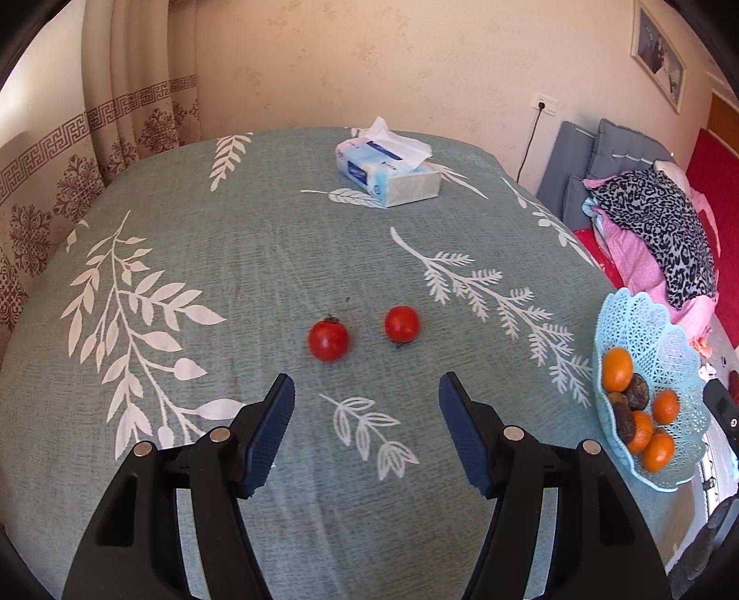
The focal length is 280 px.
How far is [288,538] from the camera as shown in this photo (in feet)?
0.382

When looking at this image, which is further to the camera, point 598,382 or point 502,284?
point 502,284

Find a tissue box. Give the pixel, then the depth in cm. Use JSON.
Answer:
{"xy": [388, 172], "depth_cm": 29.8}

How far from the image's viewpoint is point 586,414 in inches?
7.09

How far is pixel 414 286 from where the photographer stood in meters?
0.252

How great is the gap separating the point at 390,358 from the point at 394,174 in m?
0.209

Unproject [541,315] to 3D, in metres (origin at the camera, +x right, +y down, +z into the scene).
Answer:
(0.176, 0.011, 0.248)

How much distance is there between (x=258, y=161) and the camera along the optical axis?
36.8 cm

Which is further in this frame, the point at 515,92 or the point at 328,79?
the point at 515,92

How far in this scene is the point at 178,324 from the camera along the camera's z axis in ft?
0.648

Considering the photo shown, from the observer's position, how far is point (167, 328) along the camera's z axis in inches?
7.61

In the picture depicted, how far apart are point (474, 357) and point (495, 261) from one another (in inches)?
5.23

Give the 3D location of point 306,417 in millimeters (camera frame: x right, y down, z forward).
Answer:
(-39, 72, 170)

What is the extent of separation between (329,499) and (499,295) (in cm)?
22.9

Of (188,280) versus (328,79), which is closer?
(188,280)

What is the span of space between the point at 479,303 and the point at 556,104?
1490mm

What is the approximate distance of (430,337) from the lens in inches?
8.62

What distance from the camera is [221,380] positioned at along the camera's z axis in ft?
0.579
